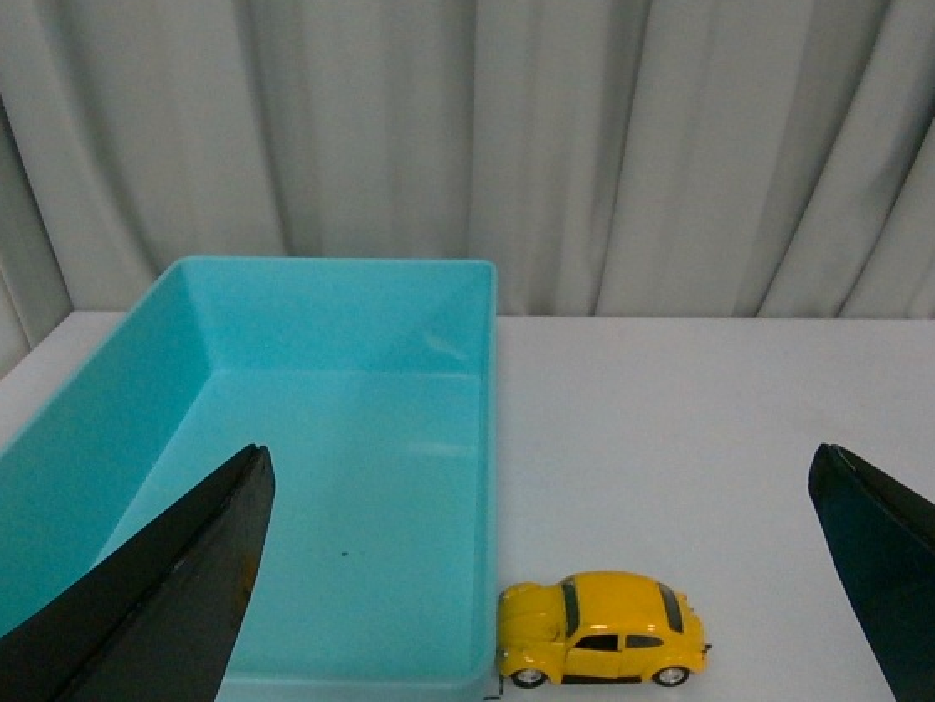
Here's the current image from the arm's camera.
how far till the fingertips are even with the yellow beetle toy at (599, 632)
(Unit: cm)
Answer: 11.6 centimeters
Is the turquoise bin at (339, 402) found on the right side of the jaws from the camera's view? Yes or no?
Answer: no
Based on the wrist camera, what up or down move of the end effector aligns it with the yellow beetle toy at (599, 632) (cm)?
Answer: 21.6 centimeters down
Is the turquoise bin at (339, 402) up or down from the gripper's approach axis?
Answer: down
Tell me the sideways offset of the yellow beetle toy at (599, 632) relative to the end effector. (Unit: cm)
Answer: 5.1 centimeters right
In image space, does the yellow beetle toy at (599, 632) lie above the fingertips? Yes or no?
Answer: no
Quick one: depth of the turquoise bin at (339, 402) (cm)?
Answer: 52.3 centimeters
